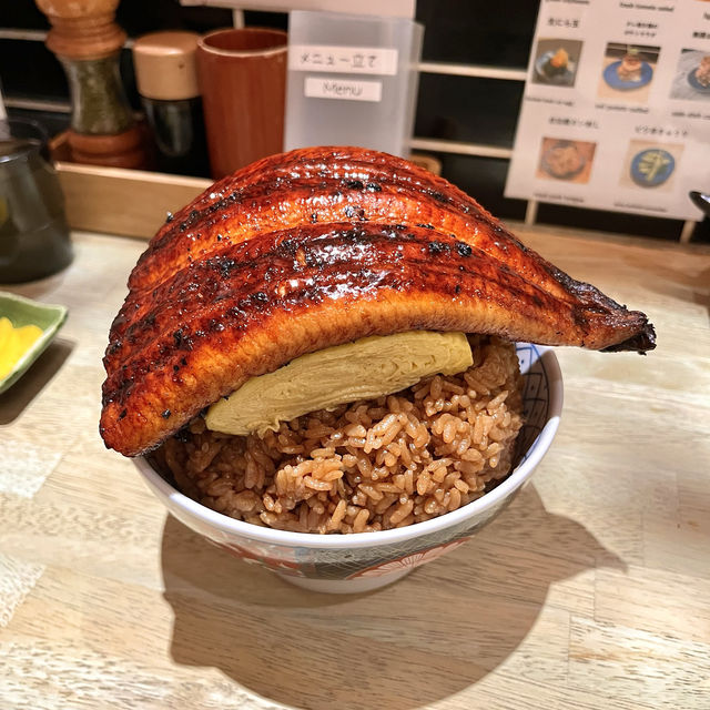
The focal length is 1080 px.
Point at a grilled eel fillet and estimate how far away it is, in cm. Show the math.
Pixel: (326, 285)
Endpoints: (118, 316), (637, 312)
Apparent size = √((637 - 118)² + (316 - 312)²) = 519 px
Real size ≈ 19.0 cm
Depth = focal length · real size / apparent size = 1080 · 19.0 / 519 = 39.5 cm
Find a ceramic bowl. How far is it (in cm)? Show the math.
Pixel: (384, 546)
Endpoints: (244, 559), (554, 436)
Apparent size = √((554 - 244)² + (559 - 436)²) = 334 px
Real size ≈ 12.2 cm
Depth = focal length · real size / apparent size = 1080 · 12.2 / 334 = 39.4 cm
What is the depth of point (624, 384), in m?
0.542
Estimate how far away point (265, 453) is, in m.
0.406
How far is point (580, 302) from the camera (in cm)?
42.5
